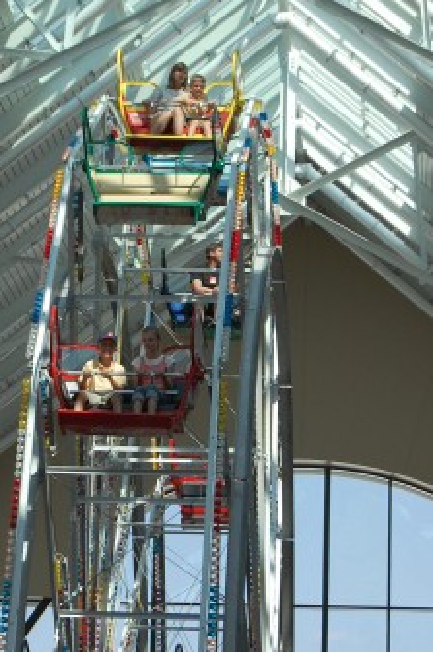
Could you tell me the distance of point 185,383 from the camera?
25667mm

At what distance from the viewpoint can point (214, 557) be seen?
2239cm

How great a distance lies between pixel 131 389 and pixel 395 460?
2865cm

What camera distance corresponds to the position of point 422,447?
53.7 metres

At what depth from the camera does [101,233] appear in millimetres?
28105

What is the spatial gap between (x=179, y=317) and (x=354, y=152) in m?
21.2

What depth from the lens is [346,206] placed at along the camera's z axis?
50391 mm

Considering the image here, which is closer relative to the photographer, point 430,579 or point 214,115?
point 214,115

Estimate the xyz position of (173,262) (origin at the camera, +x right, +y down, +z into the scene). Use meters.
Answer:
(-1.02, -1.50, 52.38)

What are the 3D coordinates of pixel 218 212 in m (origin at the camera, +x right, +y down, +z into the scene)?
(0.04, -2.54, 49.41)

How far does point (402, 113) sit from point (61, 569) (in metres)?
16.4

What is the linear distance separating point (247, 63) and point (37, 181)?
679 centimetres

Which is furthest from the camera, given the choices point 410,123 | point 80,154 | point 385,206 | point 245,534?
point 385,206

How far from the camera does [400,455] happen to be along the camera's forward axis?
53642mm

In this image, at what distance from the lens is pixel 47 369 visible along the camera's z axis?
24350mm

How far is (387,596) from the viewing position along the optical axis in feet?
178

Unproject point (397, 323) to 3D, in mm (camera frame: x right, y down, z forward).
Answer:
(4446, -70, 54425)

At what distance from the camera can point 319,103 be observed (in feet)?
154

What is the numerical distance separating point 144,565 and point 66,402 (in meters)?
7.06

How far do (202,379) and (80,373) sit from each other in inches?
60.1

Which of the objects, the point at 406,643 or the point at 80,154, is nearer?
the point at 80,154

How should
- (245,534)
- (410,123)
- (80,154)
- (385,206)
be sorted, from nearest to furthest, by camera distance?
(245,534)
(80,154)
(410,123)
(385,206)

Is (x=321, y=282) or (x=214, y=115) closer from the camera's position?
(x=214, y=115)
